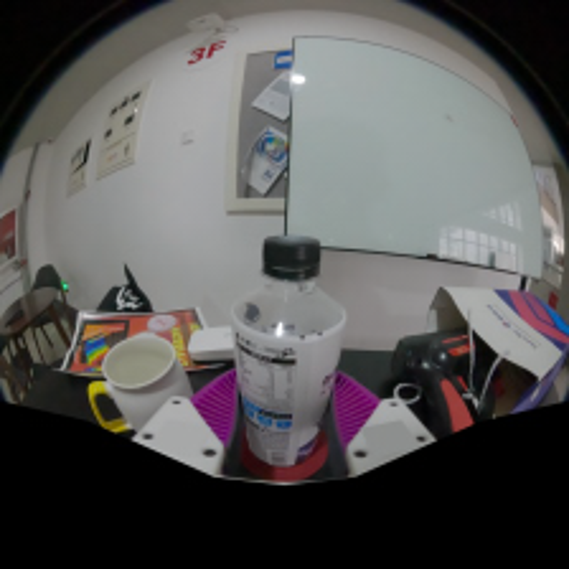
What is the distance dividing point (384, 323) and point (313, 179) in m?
0.860

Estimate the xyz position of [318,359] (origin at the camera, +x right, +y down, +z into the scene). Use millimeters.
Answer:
(16, 37, 103)

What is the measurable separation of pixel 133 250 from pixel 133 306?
3.074ft

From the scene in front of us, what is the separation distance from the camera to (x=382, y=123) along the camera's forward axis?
18.66 inches

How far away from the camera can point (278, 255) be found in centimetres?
10.3

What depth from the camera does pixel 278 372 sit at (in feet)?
0.335

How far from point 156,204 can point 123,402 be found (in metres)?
1.280

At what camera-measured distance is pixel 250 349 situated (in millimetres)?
104

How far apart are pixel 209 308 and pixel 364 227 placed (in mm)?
989

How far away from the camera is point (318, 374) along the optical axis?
0.108 m

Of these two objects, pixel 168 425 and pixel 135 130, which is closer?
pixel 168 425

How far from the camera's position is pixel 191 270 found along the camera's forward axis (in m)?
1.181

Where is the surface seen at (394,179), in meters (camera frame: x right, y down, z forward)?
(0.305, -0.290, 0.511)

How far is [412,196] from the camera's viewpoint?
511 mm

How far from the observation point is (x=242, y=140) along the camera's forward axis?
901 mm

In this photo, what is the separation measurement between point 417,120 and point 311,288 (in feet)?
2.392

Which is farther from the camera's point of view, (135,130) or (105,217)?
(105,217)

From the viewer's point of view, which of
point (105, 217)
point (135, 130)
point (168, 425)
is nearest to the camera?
point (168, 425)

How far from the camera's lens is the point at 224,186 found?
99.2cm

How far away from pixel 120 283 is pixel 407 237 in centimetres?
176.1

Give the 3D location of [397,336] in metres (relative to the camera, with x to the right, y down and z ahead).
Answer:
(0.625, 0.293, 1.099)

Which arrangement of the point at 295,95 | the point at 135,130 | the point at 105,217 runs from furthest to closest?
the point at 105,217
the point at 135,130
the point at 295,95

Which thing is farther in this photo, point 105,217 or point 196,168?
point 105,217
